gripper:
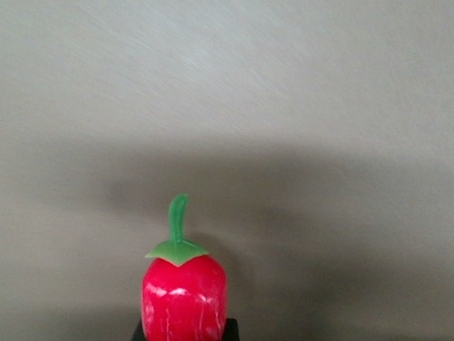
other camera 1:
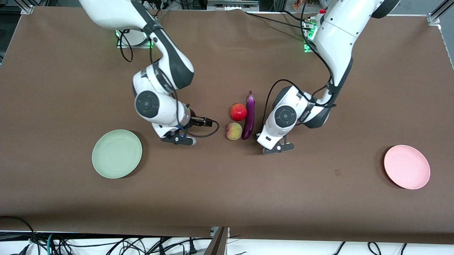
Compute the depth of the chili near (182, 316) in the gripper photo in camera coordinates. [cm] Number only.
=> 12.7
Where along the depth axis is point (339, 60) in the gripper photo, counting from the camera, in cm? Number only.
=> 16.0
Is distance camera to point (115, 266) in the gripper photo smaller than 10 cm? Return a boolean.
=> false
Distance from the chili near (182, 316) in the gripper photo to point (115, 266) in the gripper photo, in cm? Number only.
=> 5.9
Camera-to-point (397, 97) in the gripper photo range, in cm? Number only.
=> 16.3
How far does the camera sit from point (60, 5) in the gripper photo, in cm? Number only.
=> 15.6
